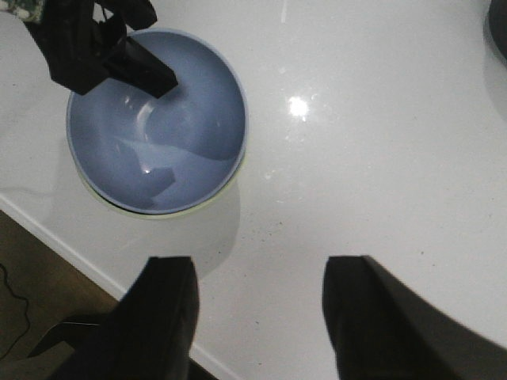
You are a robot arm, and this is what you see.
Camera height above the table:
12.9 inches
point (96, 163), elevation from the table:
2.0 inches
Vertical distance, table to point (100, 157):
1.8 inches
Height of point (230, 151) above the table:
1.8 inches
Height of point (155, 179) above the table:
0.7 inches
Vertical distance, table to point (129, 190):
1.4 inches
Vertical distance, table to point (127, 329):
9.5 inches
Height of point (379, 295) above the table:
9.2 inches
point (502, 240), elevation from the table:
0.0 inches
